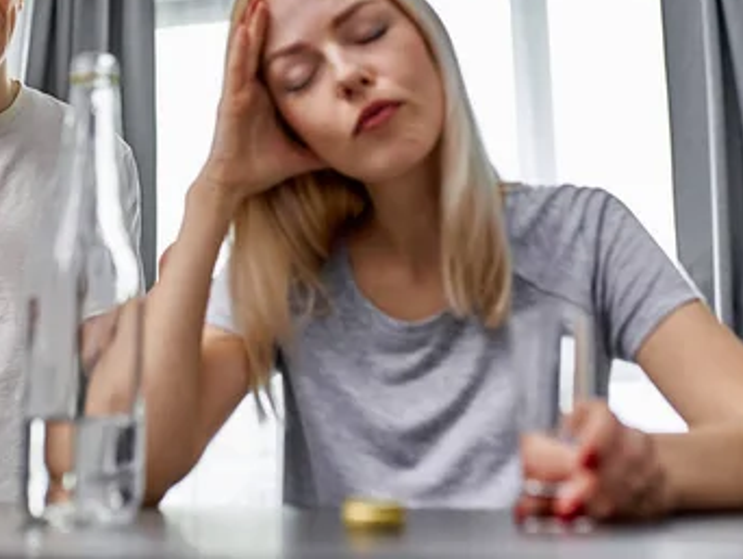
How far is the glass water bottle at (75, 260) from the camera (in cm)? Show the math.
Endpoints: (87, 51), (84, 525)
True size ≈ 26.2 cm
Apparent size = √((87 - 84)² + (525 - 51)²) = 474 px
Focal length ≈ 1220 px
Depth = focal length × true size / apparent size = 1220 × 26.2 / 474 = 67.4 cm
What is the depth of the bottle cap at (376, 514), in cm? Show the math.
Endpoints: (341, 512), (405, 517)
True size ≈ 3.4 cm
Apparent size = √((405 - 341)² + (517 - 512)²) = 64 px
Depth = focal length × true size / apparent size = 1220 × 3.4 / 64 = 64.8 cm
